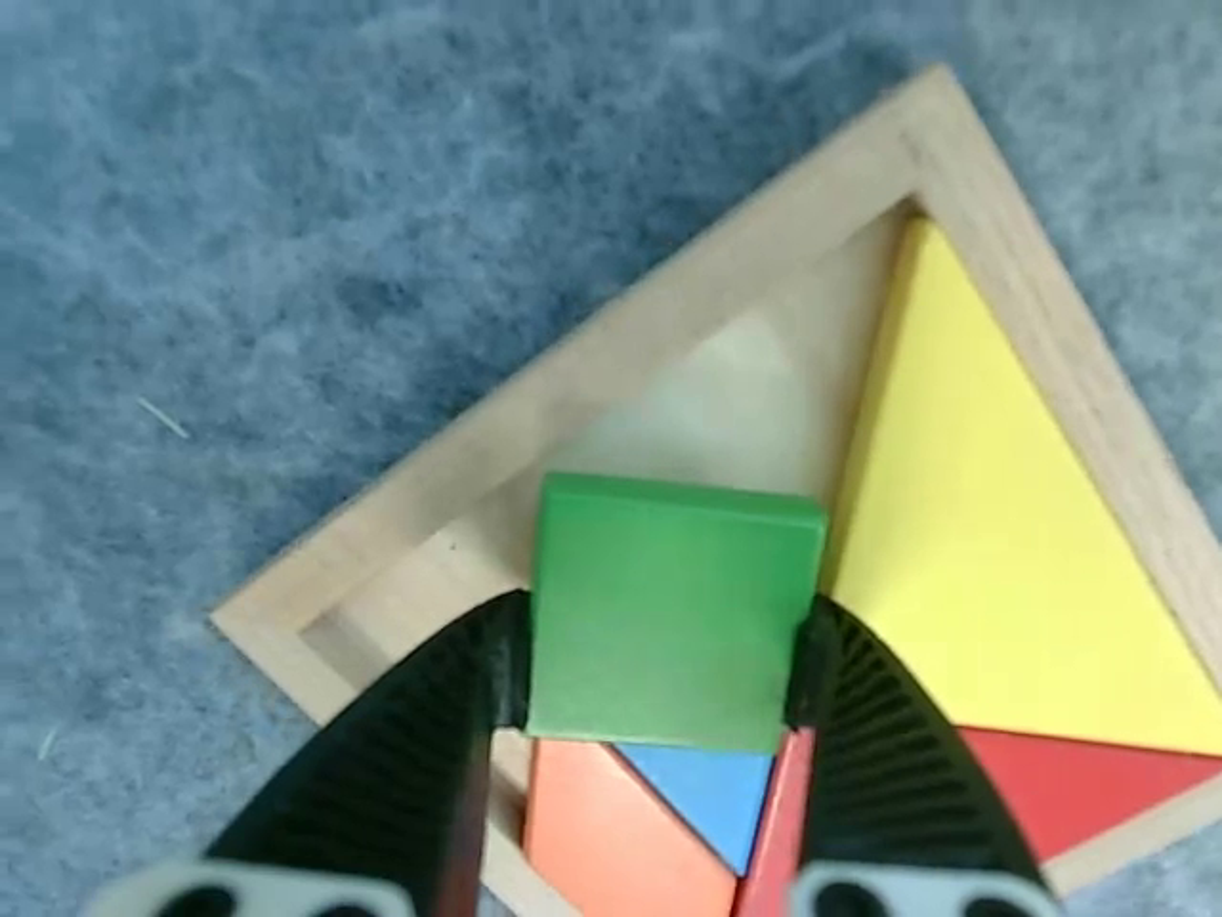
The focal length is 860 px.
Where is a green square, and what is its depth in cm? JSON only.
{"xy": [669, 612], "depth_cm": 10.9}
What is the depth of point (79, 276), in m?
0.114
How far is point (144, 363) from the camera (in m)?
0.118
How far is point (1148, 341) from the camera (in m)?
0.116
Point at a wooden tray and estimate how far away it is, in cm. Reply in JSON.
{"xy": [631, 344], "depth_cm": 10.9}
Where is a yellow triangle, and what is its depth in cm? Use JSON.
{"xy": [1012, 554], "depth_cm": 11.7}
